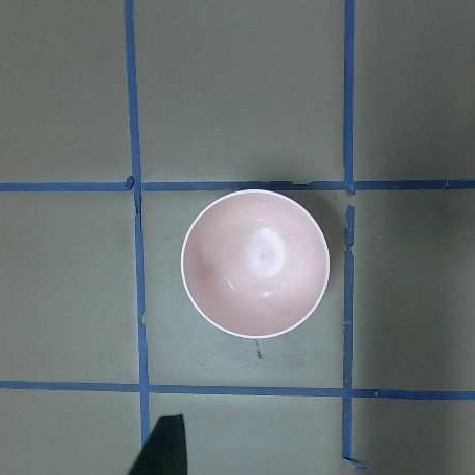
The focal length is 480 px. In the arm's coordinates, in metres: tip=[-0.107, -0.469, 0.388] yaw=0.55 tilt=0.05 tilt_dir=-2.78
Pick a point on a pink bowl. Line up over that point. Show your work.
Pink bowl: pixel (255, 255)
Spot straight below the gripper: (322, 279)
Offset right in the picture ≈ -0.074 m
Offset up in the picture ≈ 0.019 m
Picture right, in the arm's axes = (cos(yaw), sin(yaw)) = (cos(0.55), sin(0.55)) = (0.853, 0.523)
Picture up, in the arm's axes = (-sin(yaw), cos(yaw)) = (-0.523, 0.853)
Move = offset right * picture right + offset up * picture up = -0.074 * (0.853, 0.523) + 0.019 * (-0.523, 0.853) = (-0.073, -0.022) m
New position = tip + move = (-0.107, -0.469) + (-0.073, -0.022) = (-0.180, -0.491) m
Length of the move = sqrt((-0.073)^2 + (-0.022)^2) = 0.076 m
Already lined up (within 0.02 m)? 0.076 >= 0.02, so no
